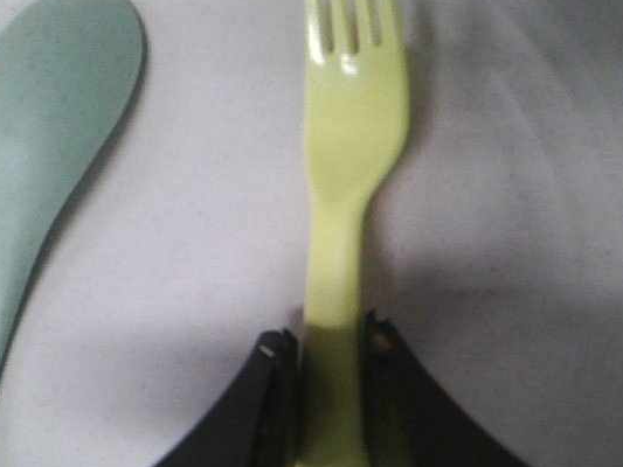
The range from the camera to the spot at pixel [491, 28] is 0.128 m.
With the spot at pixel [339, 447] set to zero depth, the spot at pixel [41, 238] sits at 0.026 m.
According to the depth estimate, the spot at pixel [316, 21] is 0.125 m from the camera.
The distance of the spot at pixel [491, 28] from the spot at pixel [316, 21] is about 0.040 m.
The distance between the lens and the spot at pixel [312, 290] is 0.122 m.
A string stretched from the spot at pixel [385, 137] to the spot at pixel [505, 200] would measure 0.032 m.
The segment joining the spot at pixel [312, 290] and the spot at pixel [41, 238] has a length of 0.067 m.
